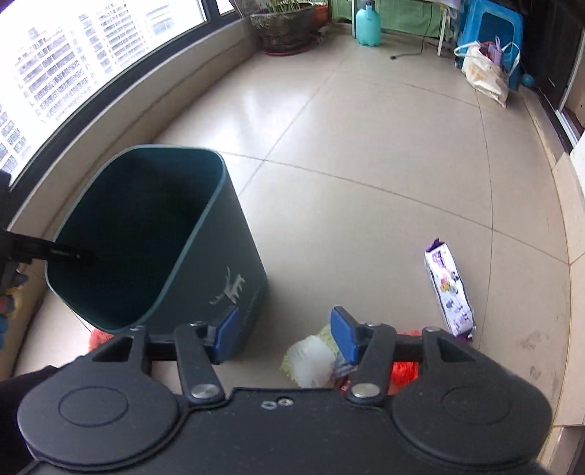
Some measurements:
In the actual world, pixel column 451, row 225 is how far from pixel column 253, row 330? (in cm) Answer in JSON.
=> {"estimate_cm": 46.2}
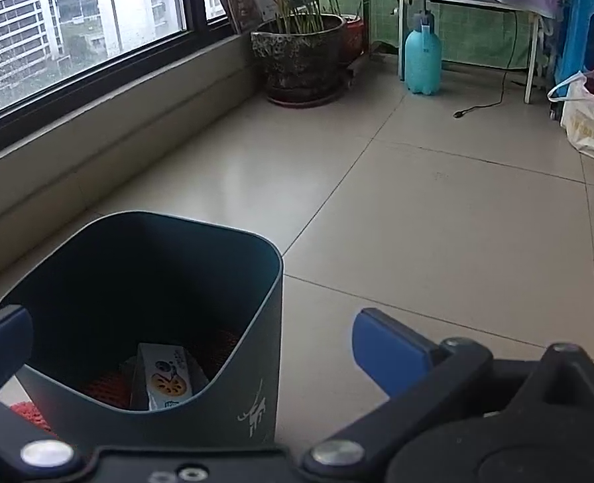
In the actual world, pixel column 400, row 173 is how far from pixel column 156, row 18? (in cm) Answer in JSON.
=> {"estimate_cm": 76.4}
